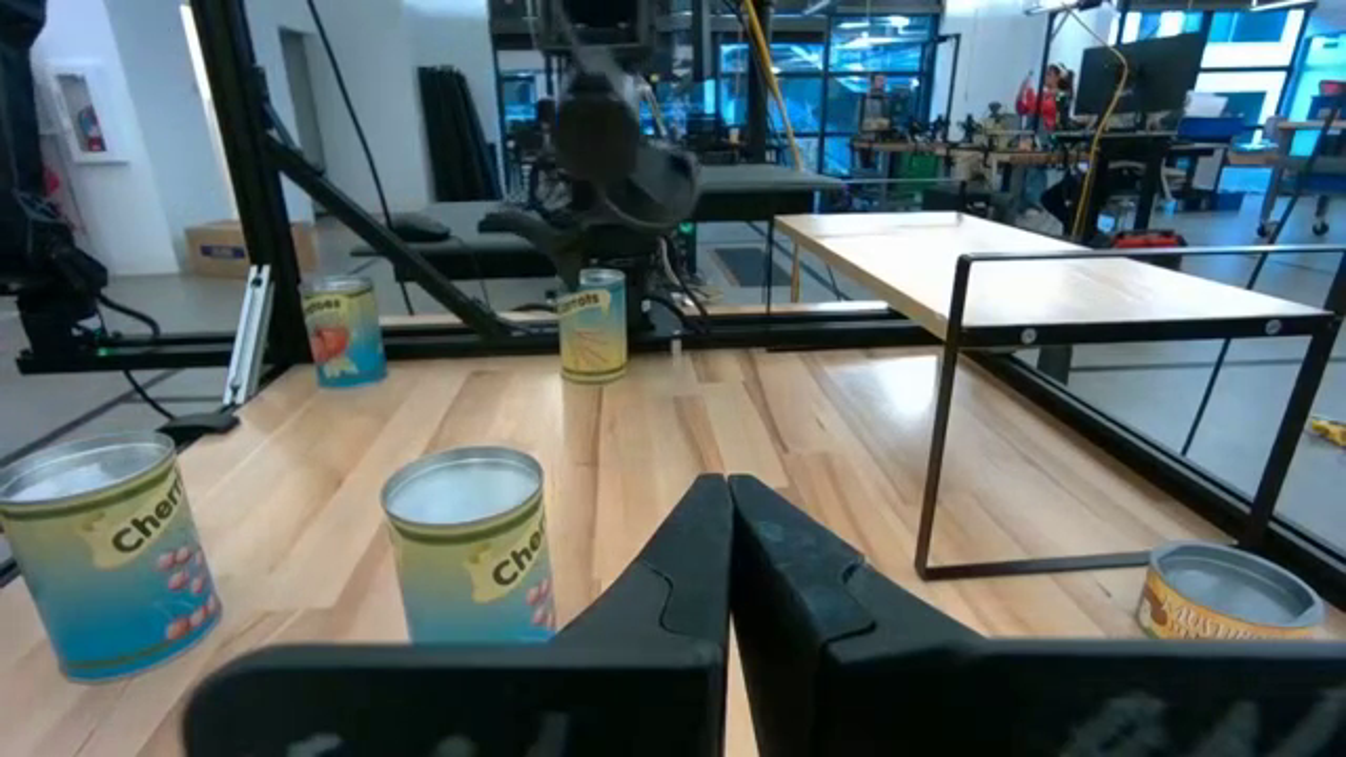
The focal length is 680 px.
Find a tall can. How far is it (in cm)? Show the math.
Location: (343, 329)
Edge pixels: (334, 275), (354, 385)
Apparent span = √((354 - 334)² + (385 - 275)²) = 112 px
True span ≈ 10.6 cm
Depth = focal length · true span / apparent span = 680 · 10.6 / 112 = 64.4 cm
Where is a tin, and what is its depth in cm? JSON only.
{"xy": [1216, 596], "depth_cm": 32.3}
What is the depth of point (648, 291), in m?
0.750
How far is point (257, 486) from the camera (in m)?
0.485
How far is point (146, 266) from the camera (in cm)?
413.2
